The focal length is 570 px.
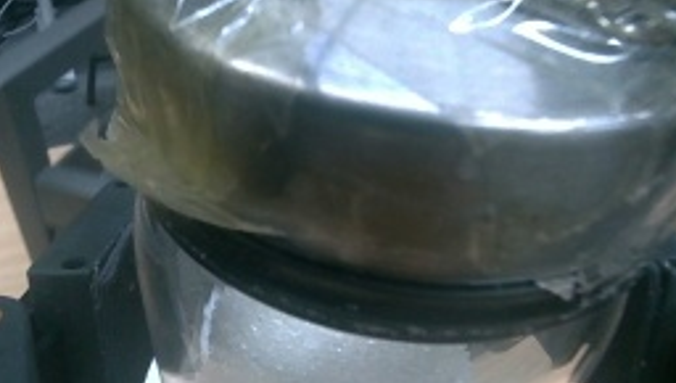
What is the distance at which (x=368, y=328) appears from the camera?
6.3 cm

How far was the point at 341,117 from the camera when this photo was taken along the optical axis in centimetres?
5.3

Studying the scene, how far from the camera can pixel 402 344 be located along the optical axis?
64 millimetres

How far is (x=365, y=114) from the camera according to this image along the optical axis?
2.06 inches

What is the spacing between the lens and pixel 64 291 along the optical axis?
0.237 ft

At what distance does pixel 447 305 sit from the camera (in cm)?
6.2

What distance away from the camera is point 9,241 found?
295 mm

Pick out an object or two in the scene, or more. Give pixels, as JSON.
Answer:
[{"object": "silver lid", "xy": [429, 112]}]
